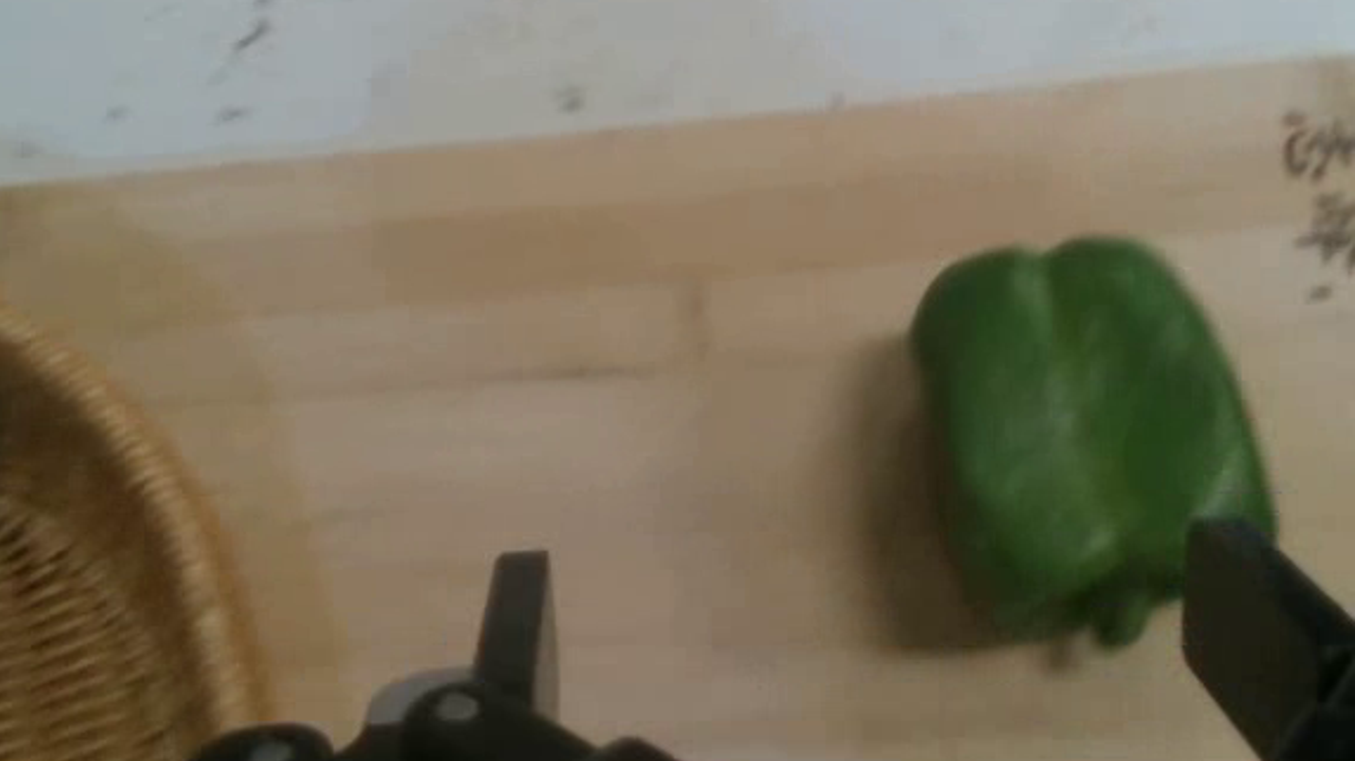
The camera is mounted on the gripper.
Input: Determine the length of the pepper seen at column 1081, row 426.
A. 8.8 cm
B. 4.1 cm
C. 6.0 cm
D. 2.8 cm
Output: A
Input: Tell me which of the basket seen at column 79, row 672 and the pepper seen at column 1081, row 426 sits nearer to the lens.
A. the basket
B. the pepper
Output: B
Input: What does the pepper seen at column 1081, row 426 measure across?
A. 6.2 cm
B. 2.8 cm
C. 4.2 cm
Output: A
